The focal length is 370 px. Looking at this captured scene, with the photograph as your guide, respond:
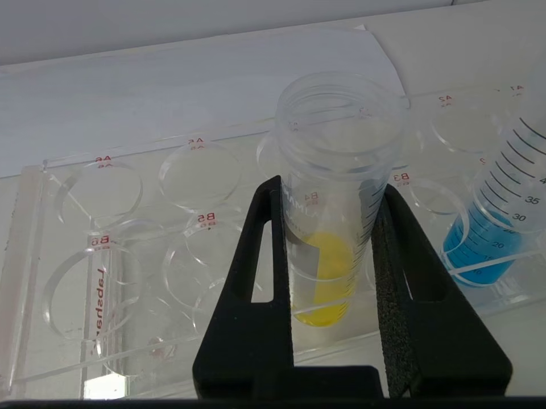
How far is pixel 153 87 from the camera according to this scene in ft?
0.91

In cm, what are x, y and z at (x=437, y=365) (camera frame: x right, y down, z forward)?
(2.9, 2.9, 6.3)

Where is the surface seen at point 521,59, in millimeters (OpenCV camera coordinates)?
(211, -123, 293)

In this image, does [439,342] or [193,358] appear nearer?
[439,342]

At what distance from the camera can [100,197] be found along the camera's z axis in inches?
9.02

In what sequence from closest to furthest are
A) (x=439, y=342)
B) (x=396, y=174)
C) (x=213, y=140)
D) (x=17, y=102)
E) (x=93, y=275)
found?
(x=439, y=342) → (x=93, y=275) → (x=396, y=174) → (x=213, y=140) → (x=17, y=102)

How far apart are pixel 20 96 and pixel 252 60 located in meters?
0.17

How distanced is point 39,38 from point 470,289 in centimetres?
34.6

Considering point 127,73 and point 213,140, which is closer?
point 213,140

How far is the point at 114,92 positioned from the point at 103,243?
0.406ft

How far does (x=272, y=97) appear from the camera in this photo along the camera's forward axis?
27.2 centimetres

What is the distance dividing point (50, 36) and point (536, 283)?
14.61 inches

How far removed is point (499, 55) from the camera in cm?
29.6

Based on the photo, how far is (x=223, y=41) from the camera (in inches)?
12.14

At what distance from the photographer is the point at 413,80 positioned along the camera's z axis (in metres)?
0.28

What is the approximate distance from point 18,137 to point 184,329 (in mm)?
179

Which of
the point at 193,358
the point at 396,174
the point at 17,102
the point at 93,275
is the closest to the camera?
the point at 193,358

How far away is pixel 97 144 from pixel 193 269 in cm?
11.7

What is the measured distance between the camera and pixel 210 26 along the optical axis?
1.007 feet

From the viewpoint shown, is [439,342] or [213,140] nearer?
[439,342]

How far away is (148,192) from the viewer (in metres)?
0.23

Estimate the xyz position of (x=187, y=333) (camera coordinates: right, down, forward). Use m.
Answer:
(-0.041, 0.064, 0.183)

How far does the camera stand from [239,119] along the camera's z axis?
26.0 centimetres
